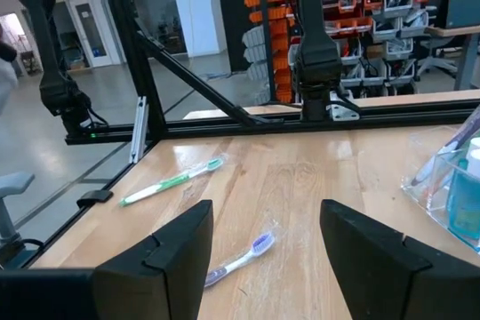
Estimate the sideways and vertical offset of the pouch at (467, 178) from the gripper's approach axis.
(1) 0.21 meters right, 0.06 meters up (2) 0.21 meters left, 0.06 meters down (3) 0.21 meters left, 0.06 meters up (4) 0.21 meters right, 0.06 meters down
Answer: (4) 0.21 meters right, 0.06 meters down
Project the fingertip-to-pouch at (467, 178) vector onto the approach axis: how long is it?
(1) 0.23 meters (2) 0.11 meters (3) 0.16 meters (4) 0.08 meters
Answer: (3) 0.16 meters
